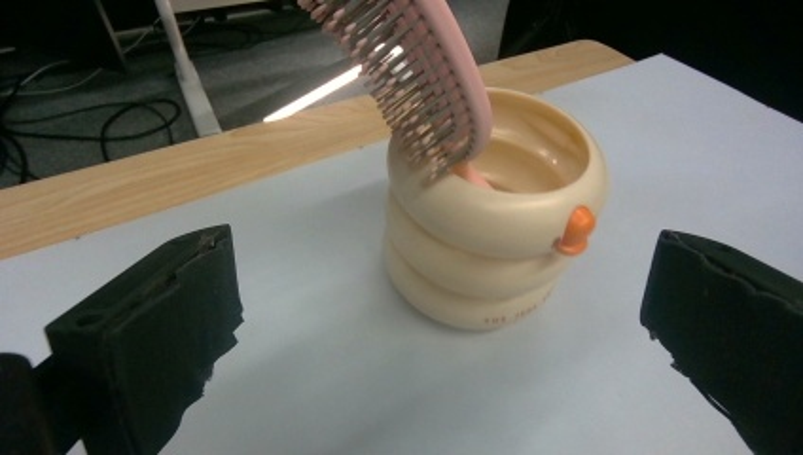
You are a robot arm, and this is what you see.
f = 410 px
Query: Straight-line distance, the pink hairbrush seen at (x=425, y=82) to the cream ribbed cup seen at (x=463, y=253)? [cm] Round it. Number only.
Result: 8
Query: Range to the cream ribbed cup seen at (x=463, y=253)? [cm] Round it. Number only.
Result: 18
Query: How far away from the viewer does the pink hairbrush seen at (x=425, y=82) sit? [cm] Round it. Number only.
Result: 13
